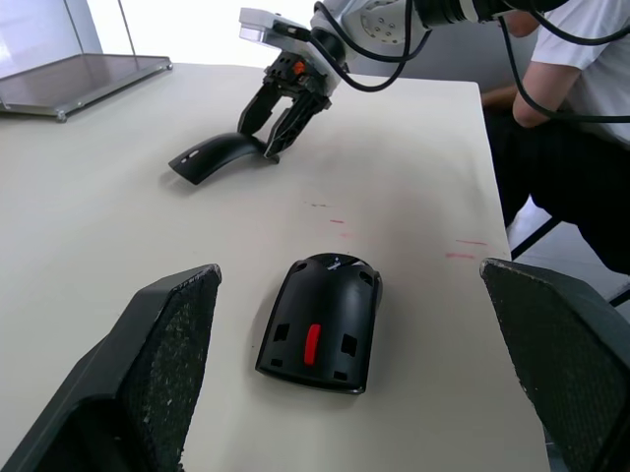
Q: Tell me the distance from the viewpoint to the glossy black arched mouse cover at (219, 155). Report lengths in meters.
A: 0.392 meters
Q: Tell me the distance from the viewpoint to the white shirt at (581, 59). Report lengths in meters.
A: 0.737 meters
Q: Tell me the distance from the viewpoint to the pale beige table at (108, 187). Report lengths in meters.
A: 0.387 meters
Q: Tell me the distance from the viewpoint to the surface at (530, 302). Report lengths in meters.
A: 0.081 meters
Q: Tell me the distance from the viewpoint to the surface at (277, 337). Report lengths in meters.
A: 0.203 meters
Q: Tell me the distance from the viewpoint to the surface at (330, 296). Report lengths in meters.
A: 0.211 meters
